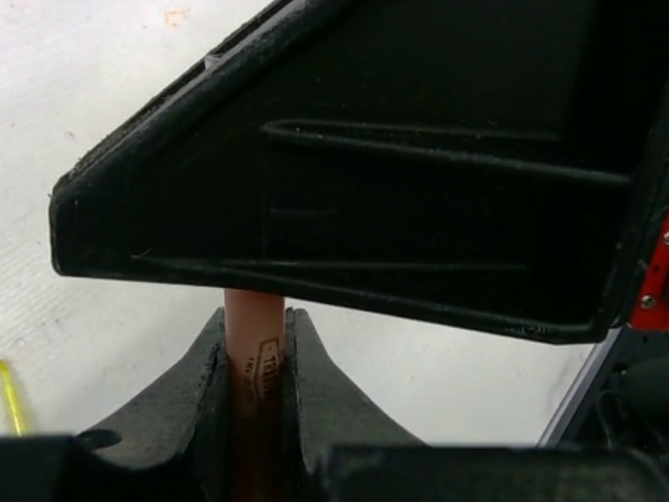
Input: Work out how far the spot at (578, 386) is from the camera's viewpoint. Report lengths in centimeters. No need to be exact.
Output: 44 cm
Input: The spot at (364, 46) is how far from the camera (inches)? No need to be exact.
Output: 3 in
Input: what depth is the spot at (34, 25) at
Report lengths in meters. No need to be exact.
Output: 0.31 m
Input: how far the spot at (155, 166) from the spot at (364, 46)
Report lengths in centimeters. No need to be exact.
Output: 3 cm
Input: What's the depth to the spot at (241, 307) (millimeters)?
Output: 100 mm
